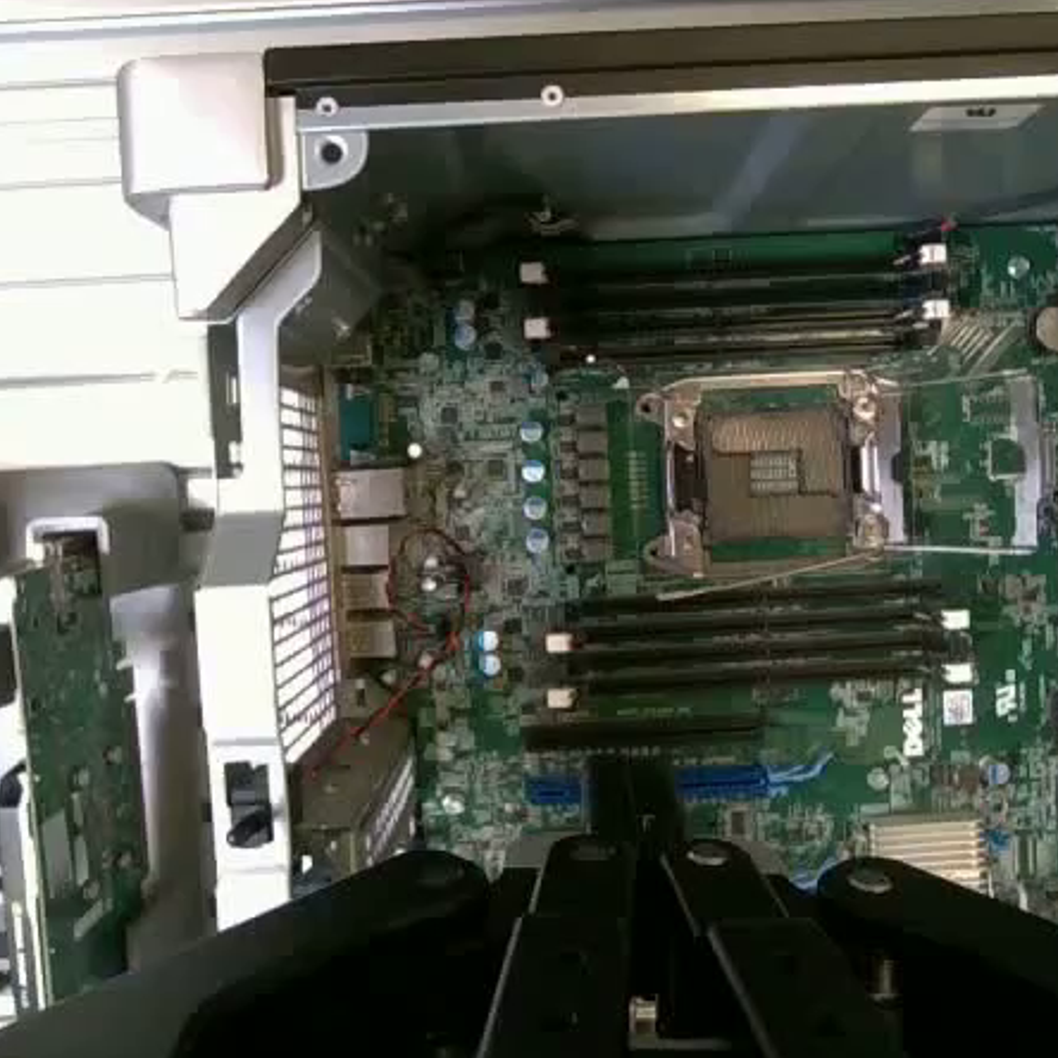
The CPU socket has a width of 8.6 cm.
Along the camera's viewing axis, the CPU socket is 35.9 cm out.
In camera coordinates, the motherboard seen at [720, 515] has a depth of 35.9 cm.
